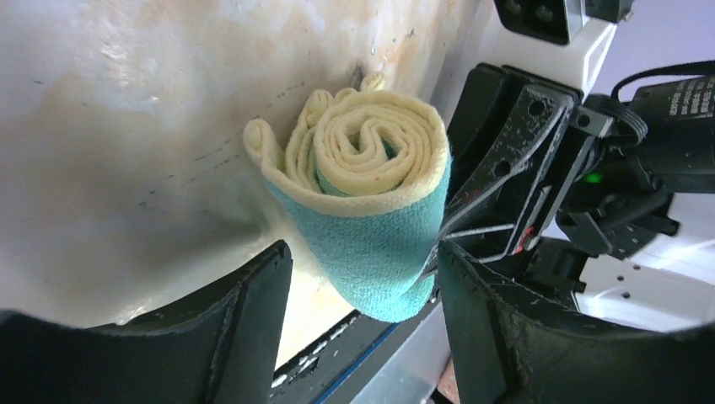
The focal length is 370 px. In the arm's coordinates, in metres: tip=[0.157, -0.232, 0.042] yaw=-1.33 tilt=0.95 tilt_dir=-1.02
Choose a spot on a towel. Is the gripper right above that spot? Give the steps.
Towel: pixel (356, 177)
Where the gripper would land: (303, 218)
Gap right in the image ≈ -0.011 m, after correcting for the viewing angle (in raw pixels, the point is right of the landing spot)
Gap up in the image ≈ 0.042 m
Image right, in the arm's axes = (cos(yaw), sin(yaw)) = (cos(-1.33), sin(-1.33)) = (0.238, -0.971)
Image up, in the arm's axes = (-sin(yaw), cos(yaw)) = (0.971, 0.238)
Move = gap right × image right + gap up × image up = -0.011 × (0.238, -0.971) + 0.042 × (0.971, 0.238) = (0.038, 0.021) m
New position = tip + move = (0.157, -0.232) + (0.038, 0.021) = (0.195, -0.211) m
Distance to move = √(0.038² + 0.021²) = 0.043 m
Lined up (within 0.02 m)? 0.043 ≥ 0.02, so no
